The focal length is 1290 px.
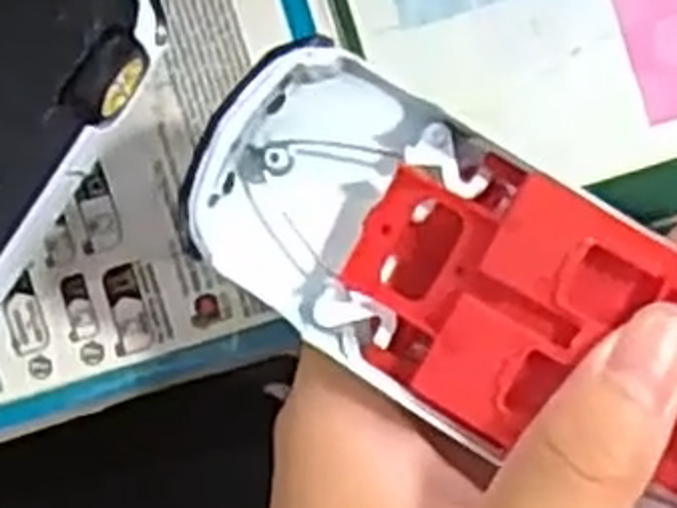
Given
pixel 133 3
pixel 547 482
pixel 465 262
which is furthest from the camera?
pixel 133 3

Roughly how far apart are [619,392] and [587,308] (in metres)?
0.018

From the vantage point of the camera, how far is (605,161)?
12.21 inches

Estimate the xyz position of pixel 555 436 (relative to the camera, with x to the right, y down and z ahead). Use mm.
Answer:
(38, 32, 227)

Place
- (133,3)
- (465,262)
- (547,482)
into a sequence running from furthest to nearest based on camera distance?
(133,3) → (465,262) → (547,482)

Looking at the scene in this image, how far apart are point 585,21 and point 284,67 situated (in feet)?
0.302

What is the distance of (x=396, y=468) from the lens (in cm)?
25.5

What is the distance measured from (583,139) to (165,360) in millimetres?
117

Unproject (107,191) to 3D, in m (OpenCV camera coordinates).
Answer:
(-0.058, -0.016, 0.324)

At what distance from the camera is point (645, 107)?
309 millimetres

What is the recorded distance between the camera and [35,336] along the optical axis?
1.069 feet

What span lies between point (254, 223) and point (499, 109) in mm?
78

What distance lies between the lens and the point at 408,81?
0.312 meters

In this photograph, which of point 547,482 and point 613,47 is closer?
point 547,482

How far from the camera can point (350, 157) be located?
267 mm

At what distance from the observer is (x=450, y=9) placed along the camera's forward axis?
0.314 m

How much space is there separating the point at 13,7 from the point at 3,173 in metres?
0.040

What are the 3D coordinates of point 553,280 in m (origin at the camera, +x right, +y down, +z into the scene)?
(0.040, 0.005, 0.241)

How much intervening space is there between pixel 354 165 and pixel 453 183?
22 millimetres

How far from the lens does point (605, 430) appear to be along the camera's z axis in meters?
0.226

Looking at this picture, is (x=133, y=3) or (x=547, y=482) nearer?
(x=547, y=482)

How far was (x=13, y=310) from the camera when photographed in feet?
1.064
